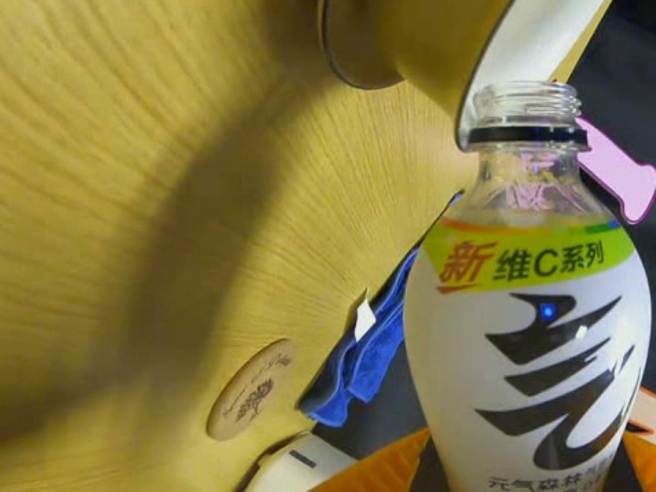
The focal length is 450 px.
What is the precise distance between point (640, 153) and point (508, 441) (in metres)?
0.767

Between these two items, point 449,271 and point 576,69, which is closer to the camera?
point 449,271

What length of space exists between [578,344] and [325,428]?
52.0cm

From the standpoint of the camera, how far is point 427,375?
0.087 metres

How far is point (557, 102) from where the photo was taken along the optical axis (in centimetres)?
7.4

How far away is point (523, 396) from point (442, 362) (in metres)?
0.018

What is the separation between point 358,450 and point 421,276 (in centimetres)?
50.7

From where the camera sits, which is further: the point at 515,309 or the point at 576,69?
the point at 576,69

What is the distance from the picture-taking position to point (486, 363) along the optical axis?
0.075m

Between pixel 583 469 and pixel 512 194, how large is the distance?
76mm

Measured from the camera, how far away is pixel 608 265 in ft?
0.229

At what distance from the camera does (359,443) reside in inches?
20.21

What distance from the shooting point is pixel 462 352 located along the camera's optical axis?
0.254 feet

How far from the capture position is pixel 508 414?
0.248 ft

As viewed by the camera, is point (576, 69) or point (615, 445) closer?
point (615, 445)

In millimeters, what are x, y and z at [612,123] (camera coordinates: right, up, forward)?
(484, 258, 626)

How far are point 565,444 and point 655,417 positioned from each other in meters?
0.540

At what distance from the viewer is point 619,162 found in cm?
58.0

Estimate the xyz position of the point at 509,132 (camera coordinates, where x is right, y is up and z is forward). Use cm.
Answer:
(3.4, 2.6, 7.8)

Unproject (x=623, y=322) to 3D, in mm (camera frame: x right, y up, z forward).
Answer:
(55, -18, 68)

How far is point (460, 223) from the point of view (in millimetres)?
84
